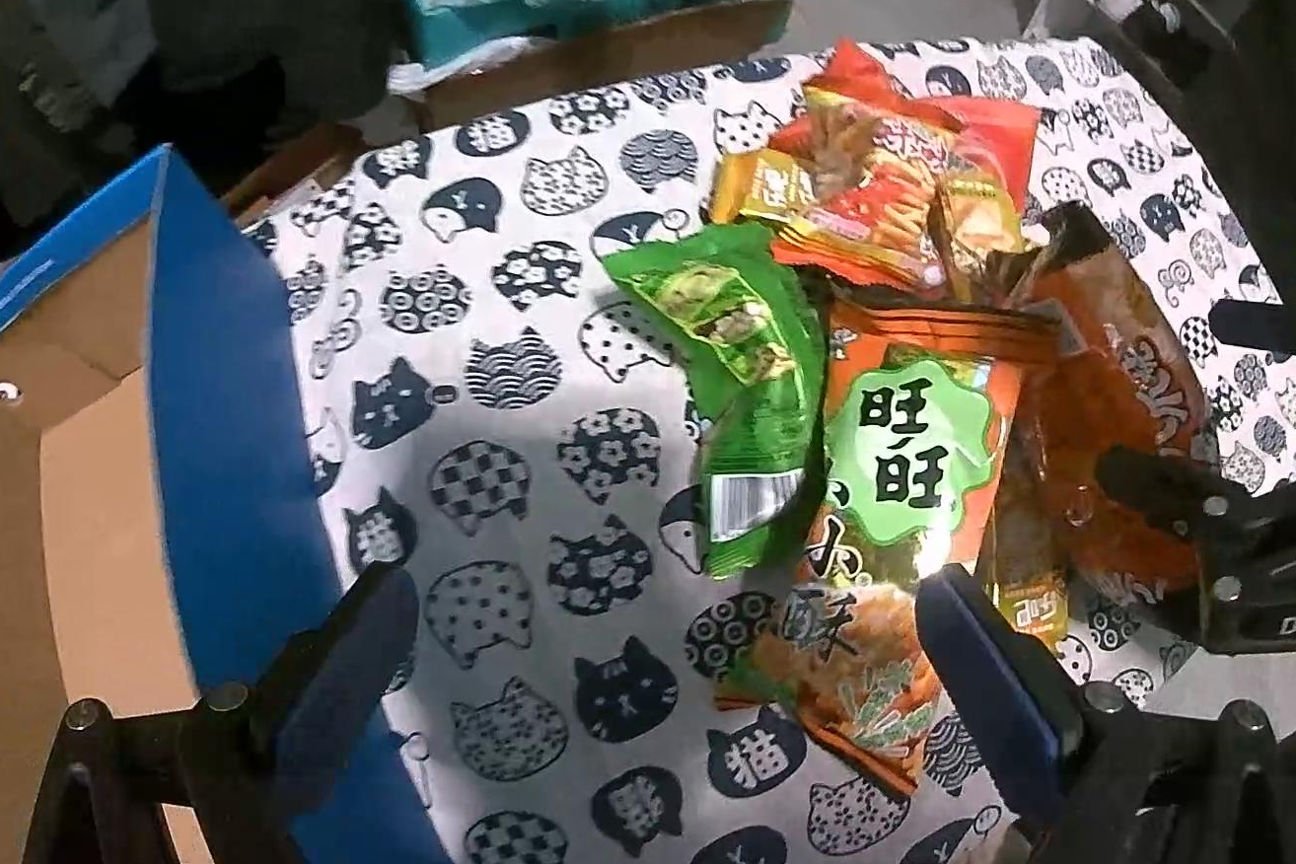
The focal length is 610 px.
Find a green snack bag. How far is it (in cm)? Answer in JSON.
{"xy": [740, 317], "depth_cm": 20.7}
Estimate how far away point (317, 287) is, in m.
0.26
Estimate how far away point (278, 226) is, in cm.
26.4
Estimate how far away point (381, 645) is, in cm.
8.9
